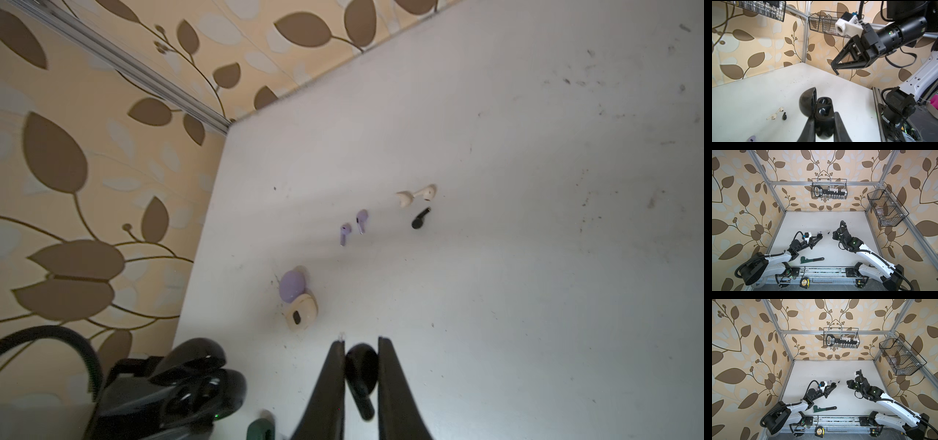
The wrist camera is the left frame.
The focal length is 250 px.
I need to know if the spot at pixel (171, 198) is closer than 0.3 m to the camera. no
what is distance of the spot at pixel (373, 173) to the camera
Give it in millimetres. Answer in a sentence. The spot at pixel (373, 173) is at a depth of 407 mm.
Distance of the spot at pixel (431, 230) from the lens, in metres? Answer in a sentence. The spot at pixel (431, 230) is at a depth of 0.328 m.
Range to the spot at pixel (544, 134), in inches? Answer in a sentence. In this image, the depth of the spot at pixel (544, 134) is roughly 11.4 in.
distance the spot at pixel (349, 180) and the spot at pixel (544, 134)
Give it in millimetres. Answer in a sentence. The distance of the spot at pixel (349, 180) from the spot at pixel (544, 134) is about 275 mm.
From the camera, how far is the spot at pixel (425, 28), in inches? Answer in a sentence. From the viewpoint of this photo, the spot at pixel (425, 28) is 17.6 in away.
